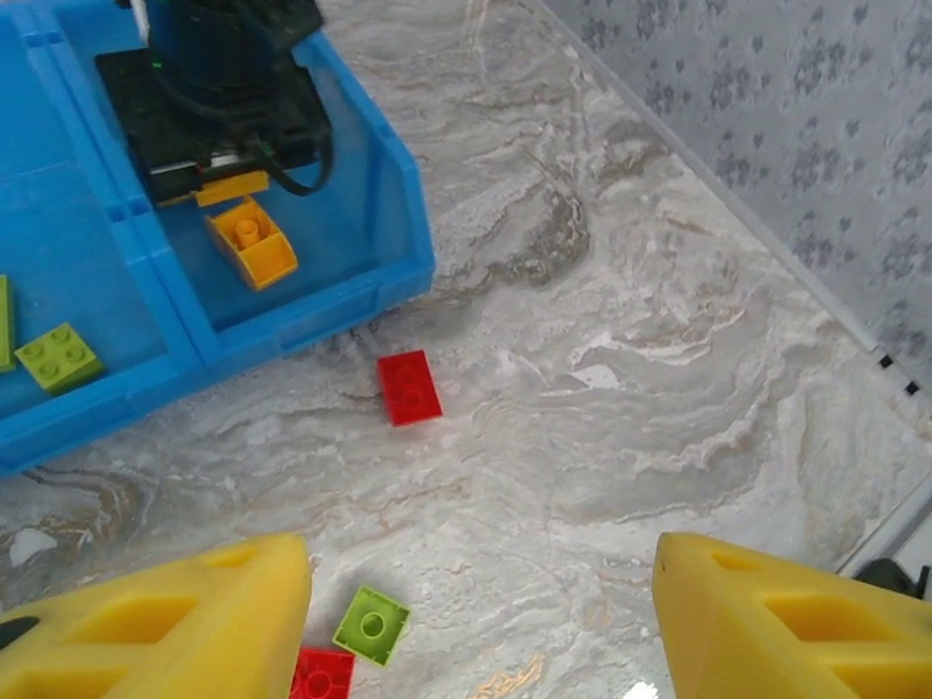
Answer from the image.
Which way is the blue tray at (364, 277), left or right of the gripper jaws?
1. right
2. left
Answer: 2
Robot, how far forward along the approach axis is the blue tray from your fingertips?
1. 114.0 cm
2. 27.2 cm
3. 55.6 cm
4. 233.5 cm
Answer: 2
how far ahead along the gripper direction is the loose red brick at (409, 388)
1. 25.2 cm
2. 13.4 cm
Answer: 1
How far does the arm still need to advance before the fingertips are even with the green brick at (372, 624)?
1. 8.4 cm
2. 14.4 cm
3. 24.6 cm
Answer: 2
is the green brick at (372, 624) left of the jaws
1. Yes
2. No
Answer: 1
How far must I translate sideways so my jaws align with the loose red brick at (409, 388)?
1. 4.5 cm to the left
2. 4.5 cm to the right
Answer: 1
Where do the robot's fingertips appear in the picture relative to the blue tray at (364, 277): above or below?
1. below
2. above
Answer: 1
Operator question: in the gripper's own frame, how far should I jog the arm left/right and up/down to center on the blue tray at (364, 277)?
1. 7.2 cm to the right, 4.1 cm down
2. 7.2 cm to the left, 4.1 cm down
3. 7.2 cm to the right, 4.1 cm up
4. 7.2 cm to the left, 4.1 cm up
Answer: 2
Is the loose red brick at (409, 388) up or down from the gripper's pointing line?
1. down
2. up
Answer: 1
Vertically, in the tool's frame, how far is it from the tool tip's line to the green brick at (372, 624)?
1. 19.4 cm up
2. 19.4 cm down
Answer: 2
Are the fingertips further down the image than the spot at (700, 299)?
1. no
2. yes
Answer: 2
